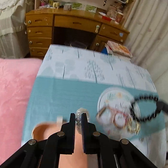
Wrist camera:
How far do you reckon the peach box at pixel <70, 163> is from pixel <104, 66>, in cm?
41.2 cm
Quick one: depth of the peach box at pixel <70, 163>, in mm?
176 mm
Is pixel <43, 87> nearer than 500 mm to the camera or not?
yes
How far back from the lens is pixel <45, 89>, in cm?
28.8 cm
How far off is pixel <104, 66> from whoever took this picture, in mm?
430 mm
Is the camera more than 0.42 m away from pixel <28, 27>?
yes
